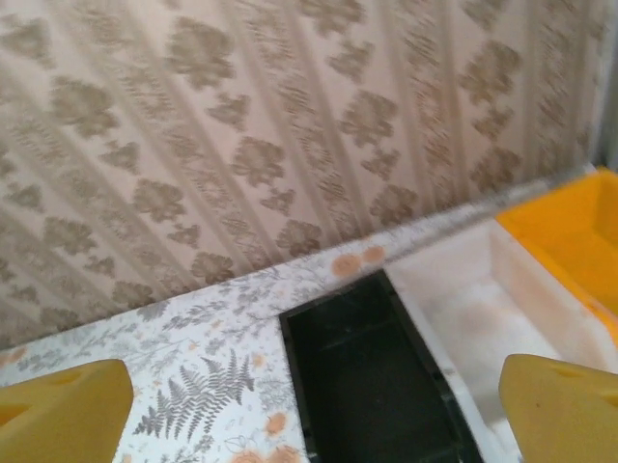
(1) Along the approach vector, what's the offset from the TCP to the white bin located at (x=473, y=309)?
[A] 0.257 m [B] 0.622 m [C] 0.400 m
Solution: A
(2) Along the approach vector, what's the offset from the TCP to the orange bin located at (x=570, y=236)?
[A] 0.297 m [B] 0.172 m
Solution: A
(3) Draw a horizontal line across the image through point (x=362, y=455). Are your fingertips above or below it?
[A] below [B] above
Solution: B
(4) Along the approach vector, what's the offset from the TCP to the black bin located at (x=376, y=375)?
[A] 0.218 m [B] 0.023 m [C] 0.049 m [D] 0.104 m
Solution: A
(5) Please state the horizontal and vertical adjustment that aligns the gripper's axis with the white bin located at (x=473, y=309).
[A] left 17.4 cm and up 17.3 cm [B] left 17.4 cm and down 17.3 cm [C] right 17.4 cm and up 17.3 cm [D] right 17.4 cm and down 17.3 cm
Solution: D
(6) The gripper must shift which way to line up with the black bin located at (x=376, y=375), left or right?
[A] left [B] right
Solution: B
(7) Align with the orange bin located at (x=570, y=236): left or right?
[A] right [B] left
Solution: A
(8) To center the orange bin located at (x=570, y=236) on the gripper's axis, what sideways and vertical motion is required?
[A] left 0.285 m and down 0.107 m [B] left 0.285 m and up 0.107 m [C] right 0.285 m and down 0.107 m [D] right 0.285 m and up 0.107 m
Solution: C
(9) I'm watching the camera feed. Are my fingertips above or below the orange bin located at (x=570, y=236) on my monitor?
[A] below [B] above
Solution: A
